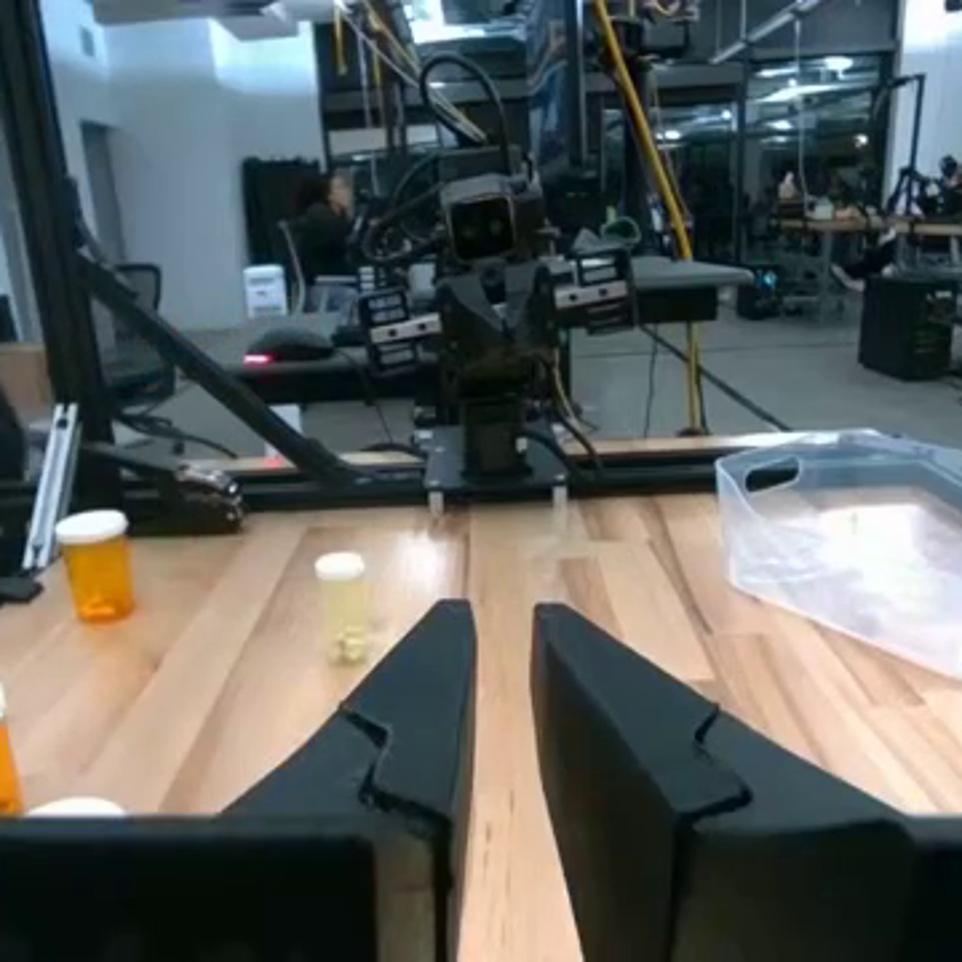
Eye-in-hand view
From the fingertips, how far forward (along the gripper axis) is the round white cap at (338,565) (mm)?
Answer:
354 millimeters in the pointing direction.
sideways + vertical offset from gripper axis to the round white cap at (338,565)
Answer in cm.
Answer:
Move 6.3 centimeters to the left and 16.2 centimeters down.
